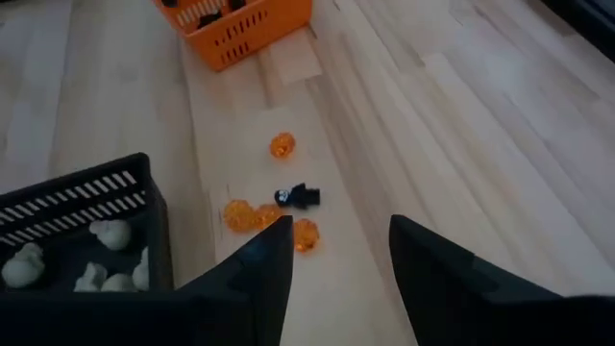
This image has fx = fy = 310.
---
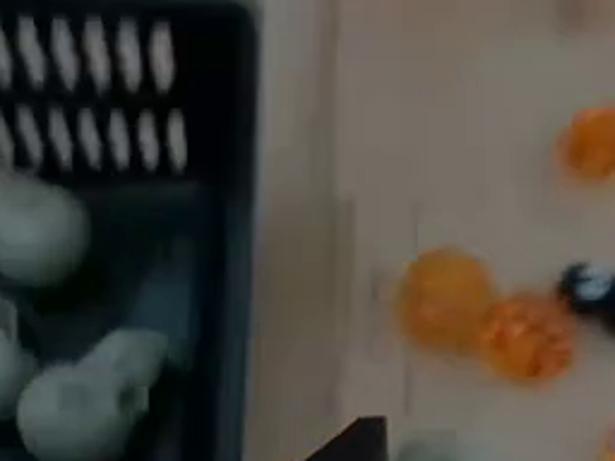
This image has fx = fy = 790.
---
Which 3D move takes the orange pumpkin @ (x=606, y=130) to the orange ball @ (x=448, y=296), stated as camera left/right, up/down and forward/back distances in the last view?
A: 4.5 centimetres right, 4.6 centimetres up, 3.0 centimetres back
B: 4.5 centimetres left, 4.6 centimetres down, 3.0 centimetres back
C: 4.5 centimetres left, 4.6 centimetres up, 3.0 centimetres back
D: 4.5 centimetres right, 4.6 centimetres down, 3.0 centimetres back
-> B: 4.5 centimetres left, 4.6 centimetres down, 3.0 centimetres back
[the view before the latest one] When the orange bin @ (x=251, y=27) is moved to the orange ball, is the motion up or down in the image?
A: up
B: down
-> B: down
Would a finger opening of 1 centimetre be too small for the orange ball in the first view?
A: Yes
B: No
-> A: Yes
